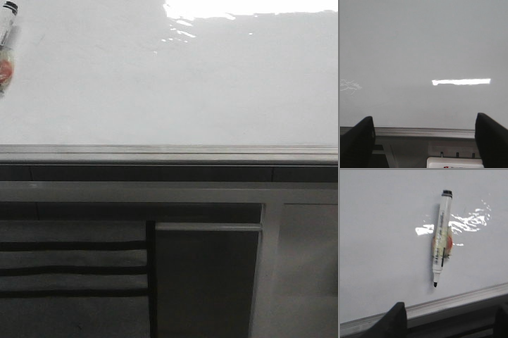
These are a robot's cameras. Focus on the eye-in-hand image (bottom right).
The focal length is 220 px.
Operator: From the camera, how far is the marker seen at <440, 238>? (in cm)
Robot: 30.0 cm.
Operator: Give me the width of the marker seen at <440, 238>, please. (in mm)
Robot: 16 mm.
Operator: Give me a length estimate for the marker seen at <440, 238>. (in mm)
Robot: 134 mm.
